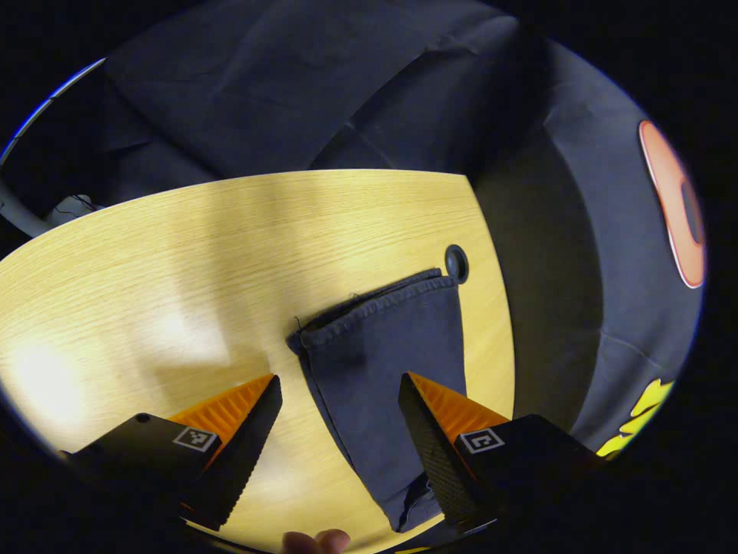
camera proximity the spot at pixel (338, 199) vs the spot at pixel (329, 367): the spot at pixel (329, 367)
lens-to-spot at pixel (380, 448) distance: 0.195 metres
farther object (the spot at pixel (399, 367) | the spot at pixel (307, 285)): the spot at pixel (399, 367)
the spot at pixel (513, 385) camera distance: 0.426 metres
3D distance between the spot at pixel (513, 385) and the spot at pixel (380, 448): 0.393 metres
